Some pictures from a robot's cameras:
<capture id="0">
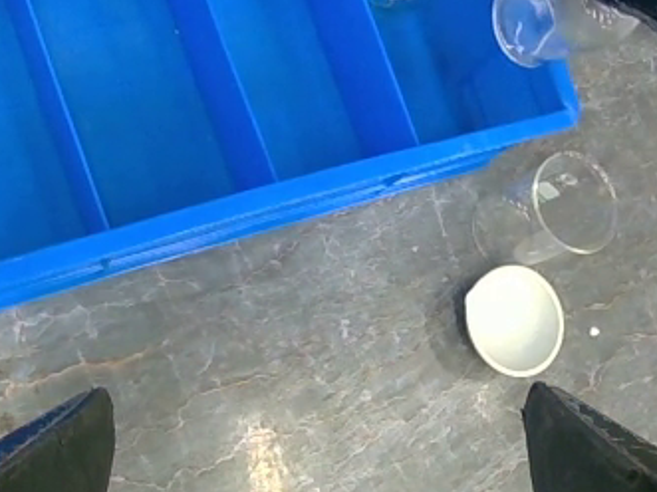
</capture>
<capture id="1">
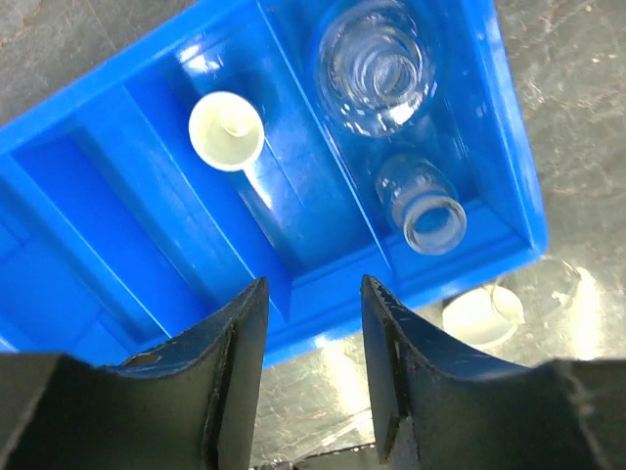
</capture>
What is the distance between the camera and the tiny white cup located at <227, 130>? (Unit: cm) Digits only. 25.7
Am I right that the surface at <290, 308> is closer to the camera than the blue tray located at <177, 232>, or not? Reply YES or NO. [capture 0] NO
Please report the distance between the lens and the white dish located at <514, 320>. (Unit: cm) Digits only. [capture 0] 46.0
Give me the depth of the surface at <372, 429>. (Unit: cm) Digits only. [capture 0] 42.7
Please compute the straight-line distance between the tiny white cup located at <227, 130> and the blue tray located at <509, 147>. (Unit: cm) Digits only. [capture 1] 17.2
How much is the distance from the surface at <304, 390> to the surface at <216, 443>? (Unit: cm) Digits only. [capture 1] 33.8
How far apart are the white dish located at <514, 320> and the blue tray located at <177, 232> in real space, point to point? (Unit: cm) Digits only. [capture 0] 22.6
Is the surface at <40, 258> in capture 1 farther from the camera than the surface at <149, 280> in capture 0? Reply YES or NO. NO
